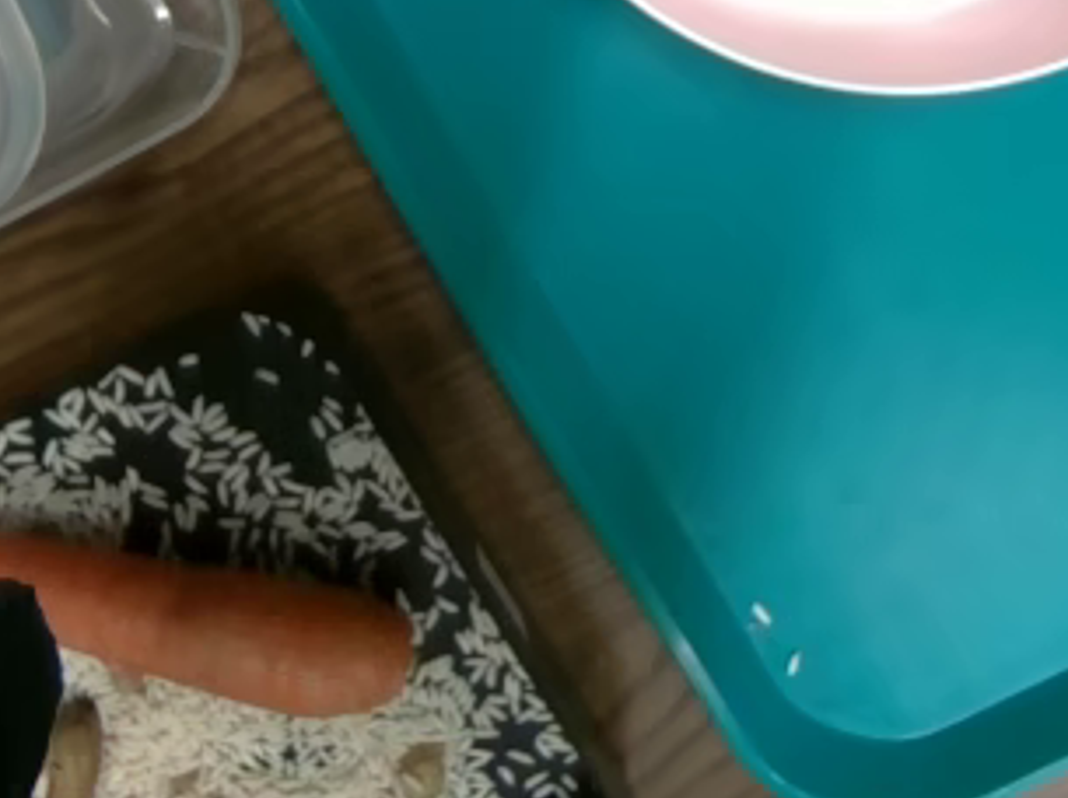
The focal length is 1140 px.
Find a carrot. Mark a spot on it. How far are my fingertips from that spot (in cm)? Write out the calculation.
Where the fingertips would meet: pixel (588, 642), depth ≈ 9.5 cm
Carrot: pixel (295, 645), depth ≈ 24.6 cm
Forward = object depth − fingertip depth = 24.6 − 9.5 = 15.1 cm
Right of the fingertips ≈ -6.5 cm
Down from the fingertips ≈ 5.4 cm
Distance = √(forward² + right² + down²) = √(15.1² + (-6.5)² + 5.4²) = 17.3 cm
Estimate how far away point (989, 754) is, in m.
0.282
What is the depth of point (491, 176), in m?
0.249
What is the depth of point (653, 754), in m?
0.292
